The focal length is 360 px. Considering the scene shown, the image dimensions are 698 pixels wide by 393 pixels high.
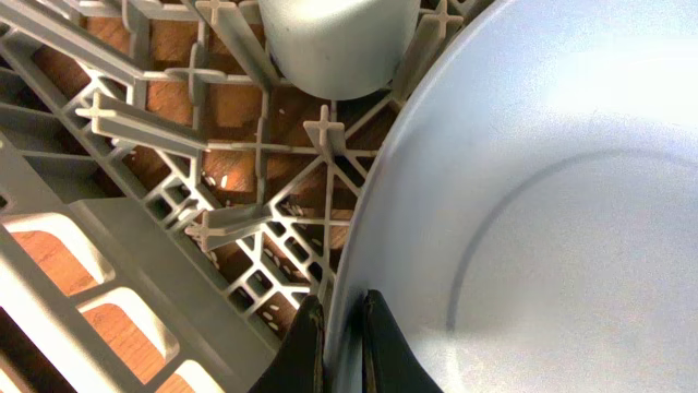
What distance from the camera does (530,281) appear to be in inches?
5.04

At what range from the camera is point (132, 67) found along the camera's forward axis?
0.603 feet

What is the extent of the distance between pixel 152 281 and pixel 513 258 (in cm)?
14.8

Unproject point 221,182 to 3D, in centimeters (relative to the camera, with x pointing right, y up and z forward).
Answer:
(-7.1, 0.7, 20.2)

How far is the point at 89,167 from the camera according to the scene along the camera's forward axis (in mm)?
184

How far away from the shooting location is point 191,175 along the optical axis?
19.3cm

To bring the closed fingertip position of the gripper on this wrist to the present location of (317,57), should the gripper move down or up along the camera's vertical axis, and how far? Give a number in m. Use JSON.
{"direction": "up", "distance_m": 0.088}

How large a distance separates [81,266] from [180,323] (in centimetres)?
10.4

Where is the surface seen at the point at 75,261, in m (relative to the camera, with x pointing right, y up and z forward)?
(-0.160, -0.039, 0.208)

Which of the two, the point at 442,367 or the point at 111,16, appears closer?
the point at 442,367

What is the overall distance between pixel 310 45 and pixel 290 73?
0.037 metres

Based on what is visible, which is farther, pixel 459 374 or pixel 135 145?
pixel 135 145

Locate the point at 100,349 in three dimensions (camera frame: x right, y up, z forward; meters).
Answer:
(-0.080, -0.050, 0.114)

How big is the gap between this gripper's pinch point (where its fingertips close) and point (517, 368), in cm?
7.4

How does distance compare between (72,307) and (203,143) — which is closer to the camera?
(72,307)

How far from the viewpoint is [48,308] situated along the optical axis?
0.360ft

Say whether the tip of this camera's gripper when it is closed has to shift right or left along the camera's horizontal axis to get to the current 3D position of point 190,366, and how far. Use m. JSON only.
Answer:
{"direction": "left", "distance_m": 0.062}

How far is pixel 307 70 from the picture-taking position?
151 mm

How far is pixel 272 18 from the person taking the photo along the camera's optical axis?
0.121 metres

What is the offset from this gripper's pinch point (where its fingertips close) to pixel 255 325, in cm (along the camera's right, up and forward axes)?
(-4.9, -3.7, 9.9)

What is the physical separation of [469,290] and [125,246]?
5.76 inches

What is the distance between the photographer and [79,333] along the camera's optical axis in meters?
0.112

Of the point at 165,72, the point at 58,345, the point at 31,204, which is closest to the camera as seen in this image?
the point at 58,345

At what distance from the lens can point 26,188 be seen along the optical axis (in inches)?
5.46

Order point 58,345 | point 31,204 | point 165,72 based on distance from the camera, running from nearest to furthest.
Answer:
point 58,345 < point 31,204 < point 165,72

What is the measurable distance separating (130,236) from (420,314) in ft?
0.446

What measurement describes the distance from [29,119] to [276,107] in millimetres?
121
